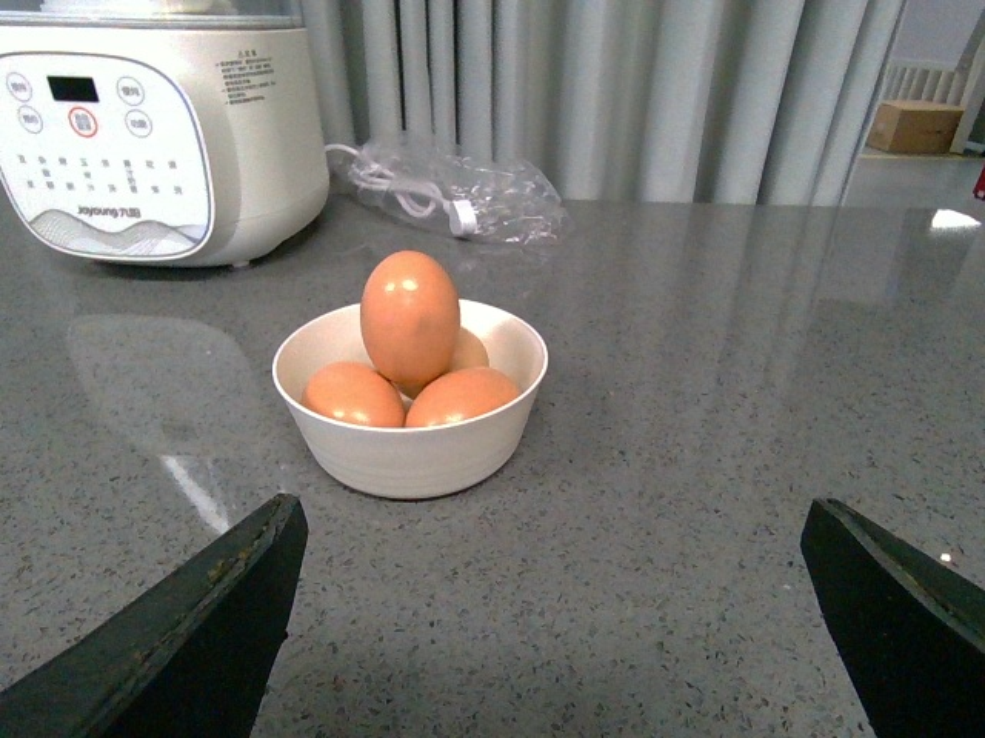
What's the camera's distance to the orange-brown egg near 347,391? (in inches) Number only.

9.9

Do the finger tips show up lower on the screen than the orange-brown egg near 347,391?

yes

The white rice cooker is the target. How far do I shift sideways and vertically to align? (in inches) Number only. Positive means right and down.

(-8.6, -0.6)

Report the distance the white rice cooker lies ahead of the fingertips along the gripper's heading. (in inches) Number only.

13.2

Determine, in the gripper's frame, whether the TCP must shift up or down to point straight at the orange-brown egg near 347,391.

down

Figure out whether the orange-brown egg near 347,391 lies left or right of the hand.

left

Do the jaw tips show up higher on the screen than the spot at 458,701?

yes

